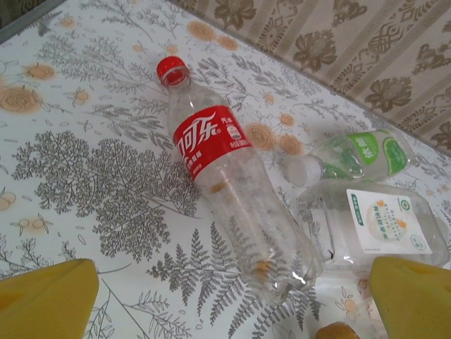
Q1. wrist camera: gripper needs up or down to point at the red cap?
A1. Up.

Q2. is the Coca-Cola bottle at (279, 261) on the gripper's right side
A2. Yes.

Q3. Which direction and how far sideways to align the fingertips with the red cap? Don't use digits.
A3. Six centimetres left.

Q4. What forward advance puts the fingertips level with the Coca-Cola bottle? Don't use digits.
A4. Nine centimetres.

